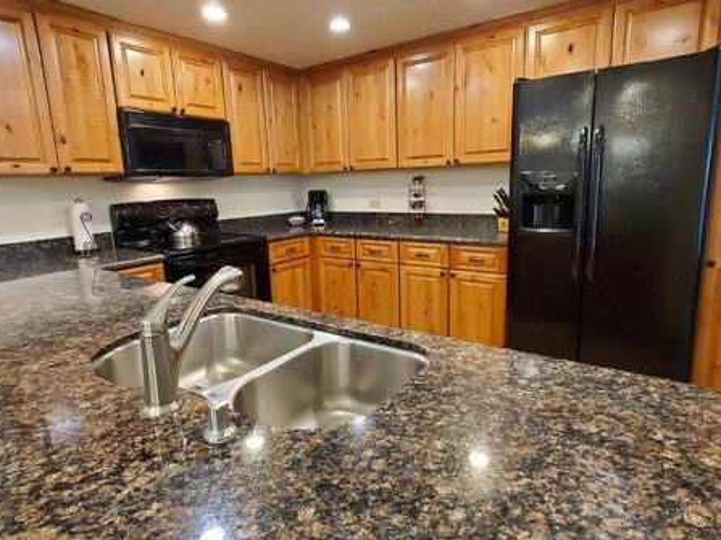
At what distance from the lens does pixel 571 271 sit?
223 cm

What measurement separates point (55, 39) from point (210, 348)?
6.70 feet

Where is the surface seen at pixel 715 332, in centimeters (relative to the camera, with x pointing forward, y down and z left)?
(202, 30, -170)

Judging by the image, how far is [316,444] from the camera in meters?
0.63

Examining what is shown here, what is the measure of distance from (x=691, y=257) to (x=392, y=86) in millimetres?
2193

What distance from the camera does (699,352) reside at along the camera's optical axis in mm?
2074

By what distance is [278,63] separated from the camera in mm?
3389

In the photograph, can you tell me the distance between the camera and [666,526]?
1.52 feet

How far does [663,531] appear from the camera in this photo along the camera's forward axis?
0.46m

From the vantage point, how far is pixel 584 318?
2.23 meters

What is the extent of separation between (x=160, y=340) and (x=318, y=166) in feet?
10.2

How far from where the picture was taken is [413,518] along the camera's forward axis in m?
0.49

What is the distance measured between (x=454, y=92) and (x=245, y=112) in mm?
1549

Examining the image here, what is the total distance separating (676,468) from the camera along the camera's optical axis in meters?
0.55

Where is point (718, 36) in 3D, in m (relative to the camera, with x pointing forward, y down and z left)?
(2.06, -1.15, -1.76)

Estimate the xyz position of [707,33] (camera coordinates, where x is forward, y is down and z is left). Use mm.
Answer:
(2071, -1175, -1718)

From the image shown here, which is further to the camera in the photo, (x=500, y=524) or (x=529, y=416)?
(x=529, y=416)

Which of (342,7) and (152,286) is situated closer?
(152,286)

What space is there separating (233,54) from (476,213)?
7.06 feet

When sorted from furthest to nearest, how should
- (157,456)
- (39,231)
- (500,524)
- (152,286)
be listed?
(39,231), (152,286), (157,456), (500,524)

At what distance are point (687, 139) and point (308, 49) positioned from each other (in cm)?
242

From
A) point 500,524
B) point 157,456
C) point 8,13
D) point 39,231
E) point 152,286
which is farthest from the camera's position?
point 39,231

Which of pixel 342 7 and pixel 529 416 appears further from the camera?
pixel 342 7
